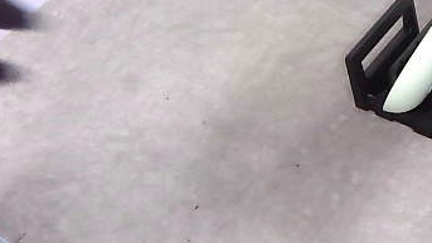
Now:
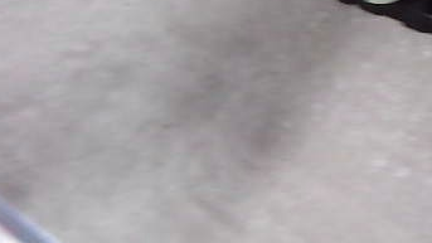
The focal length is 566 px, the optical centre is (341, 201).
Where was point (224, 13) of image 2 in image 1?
[255, 111]
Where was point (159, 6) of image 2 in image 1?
[197, 102]
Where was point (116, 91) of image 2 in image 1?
[153, 173]
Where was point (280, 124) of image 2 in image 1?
[300, 210]
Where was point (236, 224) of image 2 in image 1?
out of view
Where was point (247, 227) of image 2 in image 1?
out of view
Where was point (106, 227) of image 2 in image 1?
out of view
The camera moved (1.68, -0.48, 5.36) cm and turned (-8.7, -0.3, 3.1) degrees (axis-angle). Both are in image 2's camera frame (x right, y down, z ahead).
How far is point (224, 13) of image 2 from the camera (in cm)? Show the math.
Same point in image 1: (255, 111)
Lens distortion: small
Without the rotation = (255, 111) rotated by (8.7, 0.3, -3.1) degrees = (248, 25)
Shift in x = 248 - 224 = 24 px
Pixels from centre = 248 - 341 = -93 px
Depth = (focal length · move right - pixels from centre · move ahead) / shift = (566 · 1.68 - (-93) · 5.36) / 24 = (950.88 - (-498.48)) / 24 = 1449.36 / 24 = 60.4 cm
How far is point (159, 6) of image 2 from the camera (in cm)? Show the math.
Same point in image 1: (197, 102)
Lens distortion: small
Without the rotation = (197, 102) rotated by (8.7, 0.3, -3.1) degrees = (187, 19)
Shift in x = 187 - 159 = 28 px
Pixels from centre = 187 - 341 = -154 px
Depth = (focal length · move right - pixels from centre · move ahead) / shift = (566 · 1.68 - (-154) · 5.36) / 28 = (950.88 - (-825.44)) / 28 = 1776.32 / 28 = 63.4 cm
